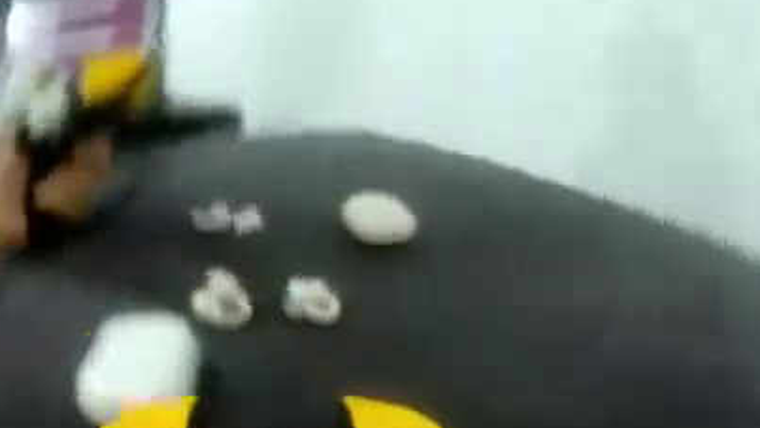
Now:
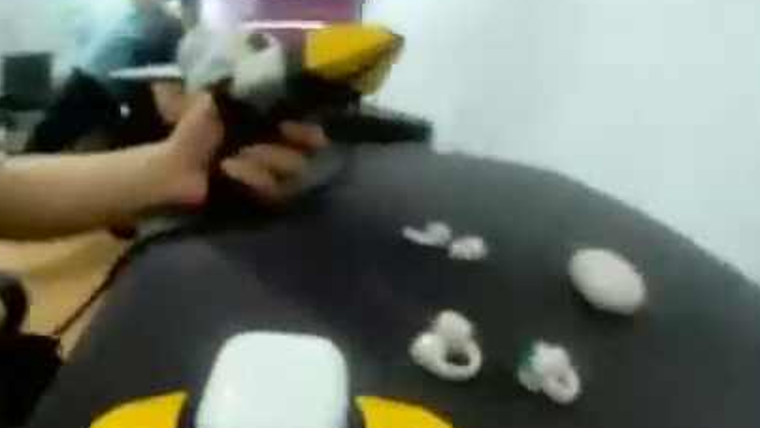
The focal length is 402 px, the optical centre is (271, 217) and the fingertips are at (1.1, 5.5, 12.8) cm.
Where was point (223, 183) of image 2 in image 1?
[37, 212]
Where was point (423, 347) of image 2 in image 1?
[202, 307]
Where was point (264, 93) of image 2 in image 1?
[54, 127]
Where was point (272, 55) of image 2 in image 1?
[58, 89]
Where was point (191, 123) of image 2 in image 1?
[2, 163]
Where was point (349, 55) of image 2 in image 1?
[113, 84]
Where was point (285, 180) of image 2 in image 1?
[87, 198]
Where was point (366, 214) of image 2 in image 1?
[161, 209]
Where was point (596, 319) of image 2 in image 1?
[365, 251]
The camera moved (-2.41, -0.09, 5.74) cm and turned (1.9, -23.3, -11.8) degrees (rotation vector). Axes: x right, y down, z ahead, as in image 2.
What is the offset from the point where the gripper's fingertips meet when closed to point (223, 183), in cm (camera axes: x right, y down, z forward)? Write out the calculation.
In image 1: (37, 212)
Lens distortion: too large to triangulate
Depth ≈ 29.0 cm
Right of the camera = (x - centre x) × depth / focal length = (223 - 271) × 29.0 / 402 = -3.5 cm
Down from the camera = (y - centre y) × depth / focal length = (183 - 217) × 29.0 / 402 = -2.5 cm
Offset = (right, down, depth) - fingertips = (-3.5, -2.5, 29.0) - (1.1, 5.5, 12.8) = (-4.6, -8.0, 16.2) cm
Would closing now pinch that exact spot? no
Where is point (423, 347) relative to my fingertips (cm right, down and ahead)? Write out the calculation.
In image 1: (202, 307)
Lens distortion: too large to triangulate
Depth ≈ 14.6 cm
Right of the camera ≈ 6.1 cm
Down from the camera ≈ 5.2 cm
Offset = (right, down, depth) - fingertips = (6.1, 5.2, 14.6) - (1.1, 5.5, 12.8) = (5.0, -0.3, 1.8) cm
Would closing now pinch that exact spot? no
